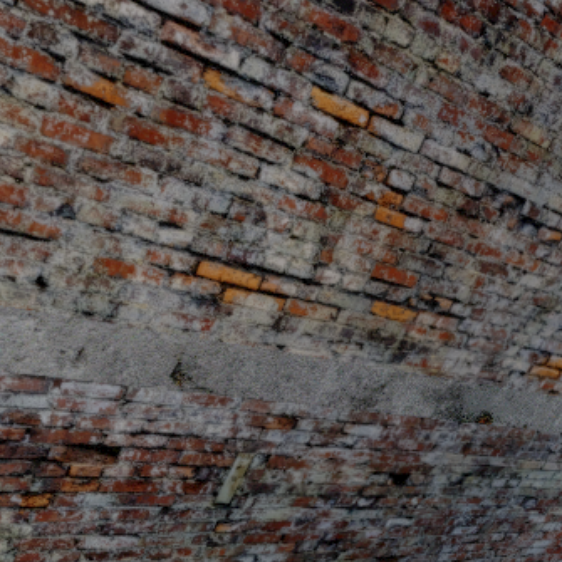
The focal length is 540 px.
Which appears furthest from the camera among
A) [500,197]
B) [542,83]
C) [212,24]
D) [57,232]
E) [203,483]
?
[203,483]

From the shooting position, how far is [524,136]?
2.66 metres

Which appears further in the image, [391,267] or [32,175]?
[391,267]

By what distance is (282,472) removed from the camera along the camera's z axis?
314cm

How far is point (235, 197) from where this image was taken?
231 cm

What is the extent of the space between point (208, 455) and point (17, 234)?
1.49m

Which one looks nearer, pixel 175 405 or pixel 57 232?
pixel 57 232

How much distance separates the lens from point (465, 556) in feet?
13.9

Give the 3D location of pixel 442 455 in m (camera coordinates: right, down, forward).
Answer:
(1.10, 1.17, 3.58)

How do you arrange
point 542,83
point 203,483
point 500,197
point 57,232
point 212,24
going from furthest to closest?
point 203,483, point 500,197, point 542,83, point 57,232, point 212,24

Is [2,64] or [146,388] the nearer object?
[2,64]

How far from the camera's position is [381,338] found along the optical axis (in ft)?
9.65

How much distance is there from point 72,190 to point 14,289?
1.52ft

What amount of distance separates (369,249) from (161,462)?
4.96 feet

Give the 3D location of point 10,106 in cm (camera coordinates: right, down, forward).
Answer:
(-92, -61, 192)

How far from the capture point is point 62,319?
231cm

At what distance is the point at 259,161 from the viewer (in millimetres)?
2279

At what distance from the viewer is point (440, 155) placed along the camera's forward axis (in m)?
2.55

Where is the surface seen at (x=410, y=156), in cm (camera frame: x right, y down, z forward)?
(62, -59, 250)

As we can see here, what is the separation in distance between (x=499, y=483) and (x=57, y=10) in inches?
158

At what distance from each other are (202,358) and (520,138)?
195 centimetres

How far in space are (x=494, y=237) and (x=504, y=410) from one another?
1.37 m

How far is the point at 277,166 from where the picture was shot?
2314 mm
